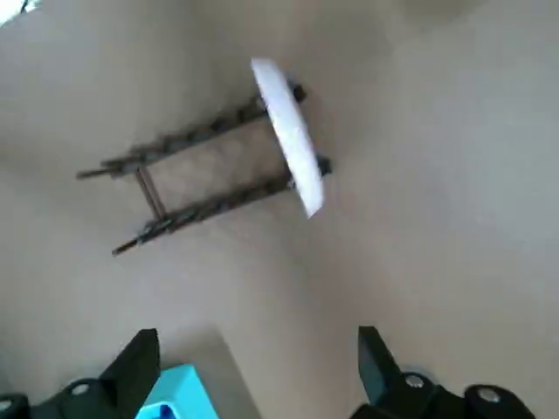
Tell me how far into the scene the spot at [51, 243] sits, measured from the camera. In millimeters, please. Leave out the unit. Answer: 557
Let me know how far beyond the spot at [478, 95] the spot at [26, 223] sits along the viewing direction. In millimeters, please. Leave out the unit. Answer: 109
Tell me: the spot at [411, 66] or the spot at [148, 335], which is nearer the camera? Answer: spot at [148, 335]
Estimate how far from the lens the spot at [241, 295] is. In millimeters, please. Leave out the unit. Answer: 541
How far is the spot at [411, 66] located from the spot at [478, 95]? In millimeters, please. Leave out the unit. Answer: 96
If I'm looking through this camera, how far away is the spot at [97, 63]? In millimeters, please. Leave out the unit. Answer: 487
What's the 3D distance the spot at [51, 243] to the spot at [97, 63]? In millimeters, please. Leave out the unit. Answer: 299
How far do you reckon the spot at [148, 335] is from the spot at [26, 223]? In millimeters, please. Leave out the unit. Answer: 560
